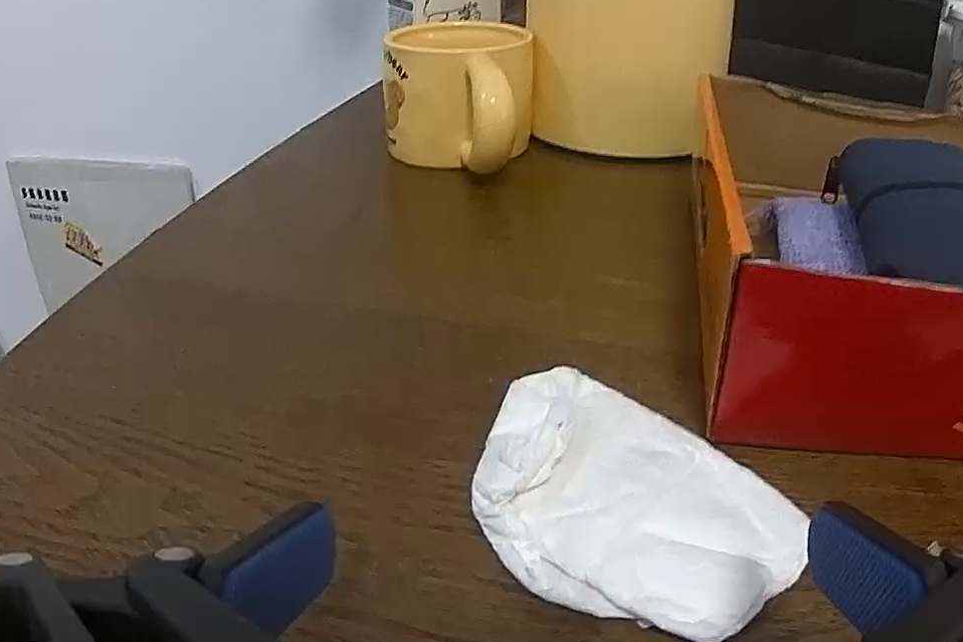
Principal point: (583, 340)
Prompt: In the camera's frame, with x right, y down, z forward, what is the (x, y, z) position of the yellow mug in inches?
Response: (-2.6, -5.5, 16.0)

